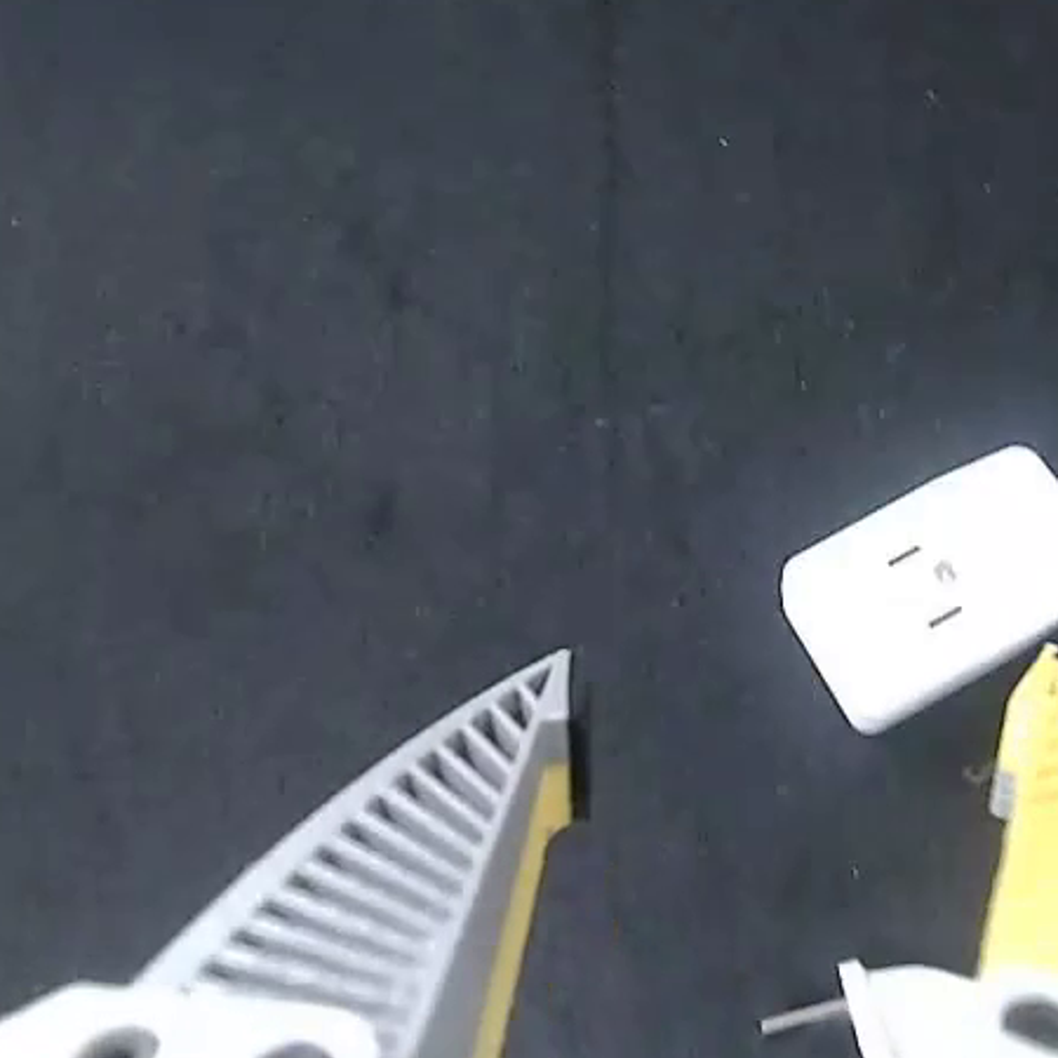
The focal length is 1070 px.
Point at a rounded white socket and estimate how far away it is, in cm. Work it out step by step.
Location: (943, 584)
Edges: (914, 490), (1007, 656)
Size in the image = √((1007 - 914)² + (656 - 490)²) = 190 px
Actual size ≈ 3.2 cm
Depth = focal length × actual size / size in the image = 1070 × 3.2 / 190 = 18.0 cm
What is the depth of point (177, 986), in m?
0.08
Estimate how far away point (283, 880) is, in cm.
8.9
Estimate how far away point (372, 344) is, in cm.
24.6
